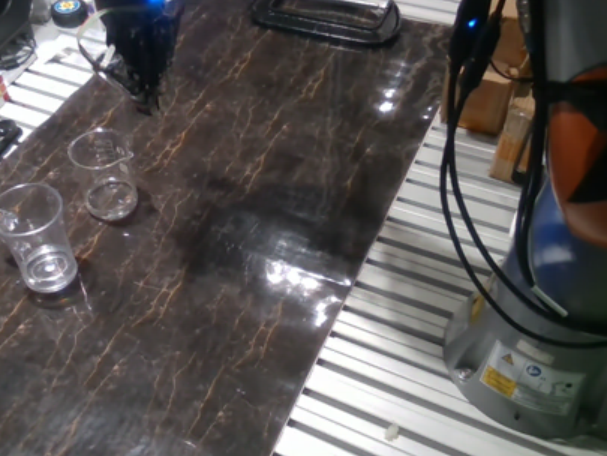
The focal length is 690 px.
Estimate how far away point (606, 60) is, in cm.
46.2
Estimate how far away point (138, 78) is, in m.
0.790
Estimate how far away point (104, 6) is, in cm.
71.9
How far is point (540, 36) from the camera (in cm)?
50.2
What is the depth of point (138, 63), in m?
0.773
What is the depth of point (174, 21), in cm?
80.2
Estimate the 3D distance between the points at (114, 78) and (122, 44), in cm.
3.7
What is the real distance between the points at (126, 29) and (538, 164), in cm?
44.1
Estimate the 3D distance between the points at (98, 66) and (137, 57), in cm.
4.7
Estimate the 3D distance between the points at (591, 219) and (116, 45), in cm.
49.5
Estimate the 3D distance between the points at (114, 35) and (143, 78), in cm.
7.0
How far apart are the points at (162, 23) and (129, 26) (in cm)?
7.1
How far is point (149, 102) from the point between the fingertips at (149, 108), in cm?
2.3
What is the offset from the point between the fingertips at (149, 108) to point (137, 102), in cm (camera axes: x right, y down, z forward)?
-1.1, -0.2, -2.4
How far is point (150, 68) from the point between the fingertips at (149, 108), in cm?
5.1
